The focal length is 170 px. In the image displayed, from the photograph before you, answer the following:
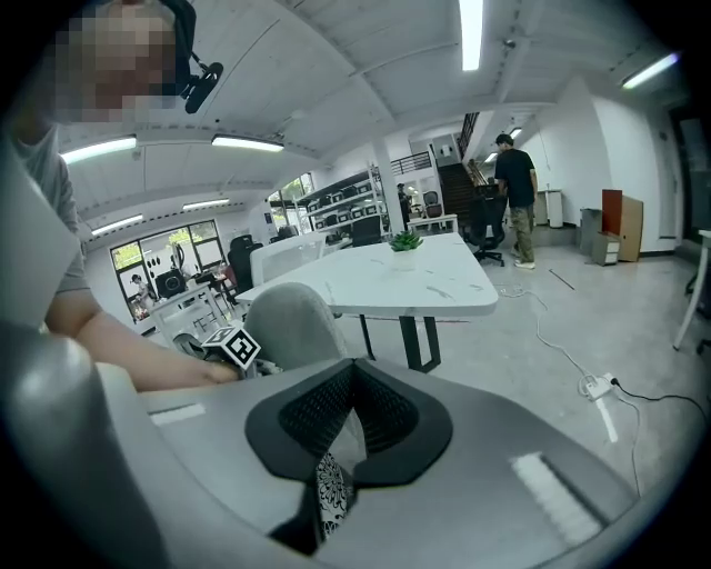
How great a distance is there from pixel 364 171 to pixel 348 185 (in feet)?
2.004

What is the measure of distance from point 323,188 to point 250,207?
3715 mm

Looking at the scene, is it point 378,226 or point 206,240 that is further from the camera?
point 206,240

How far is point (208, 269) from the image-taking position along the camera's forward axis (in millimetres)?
4452

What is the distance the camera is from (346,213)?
333.8 cm

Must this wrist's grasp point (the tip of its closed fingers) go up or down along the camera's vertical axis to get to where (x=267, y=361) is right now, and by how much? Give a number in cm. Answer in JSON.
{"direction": "down", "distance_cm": 13.8}

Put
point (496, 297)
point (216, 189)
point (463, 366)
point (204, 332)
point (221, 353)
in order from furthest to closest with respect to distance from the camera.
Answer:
point (216, 189) > point (204, 332) > point (463, 366) > point (221, 353) > point (496, 297)

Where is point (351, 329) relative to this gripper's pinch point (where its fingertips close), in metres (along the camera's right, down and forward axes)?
(-0.051, 0.450, 1.448)

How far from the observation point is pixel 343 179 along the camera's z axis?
9.421 feet

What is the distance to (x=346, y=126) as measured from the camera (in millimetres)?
2553

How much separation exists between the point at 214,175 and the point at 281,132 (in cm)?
178.5

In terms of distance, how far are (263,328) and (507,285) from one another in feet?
7.020

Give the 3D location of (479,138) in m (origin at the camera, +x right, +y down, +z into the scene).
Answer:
(3.146, -3.580, 3.017)

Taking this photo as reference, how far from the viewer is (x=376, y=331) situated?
4.632ft

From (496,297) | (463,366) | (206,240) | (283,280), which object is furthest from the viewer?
(206,240)

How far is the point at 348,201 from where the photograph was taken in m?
3.090

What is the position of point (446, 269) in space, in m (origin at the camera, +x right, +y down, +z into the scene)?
(0.177, -0.014, 0.314)

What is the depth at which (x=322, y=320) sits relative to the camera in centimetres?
23.3

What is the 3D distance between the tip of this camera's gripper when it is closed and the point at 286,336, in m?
0.228

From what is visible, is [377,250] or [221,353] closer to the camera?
[221,353]

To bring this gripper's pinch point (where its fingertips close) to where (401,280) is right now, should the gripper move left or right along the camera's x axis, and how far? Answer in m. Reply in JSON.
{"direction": "right", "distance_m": 0.092}

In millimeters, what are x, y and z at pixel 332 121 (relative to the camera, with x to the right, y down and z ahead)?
(-441, -2734, 2323)

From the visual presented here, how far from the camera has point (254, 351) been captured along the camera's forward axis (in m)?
0.291

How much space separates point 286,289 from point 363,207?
10.202 ft

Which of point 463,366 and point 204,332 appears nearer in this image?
point 463,366

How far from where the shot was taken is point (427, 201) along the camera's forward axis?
2.711 m

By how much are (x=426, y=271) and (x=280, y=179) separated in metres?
5.107
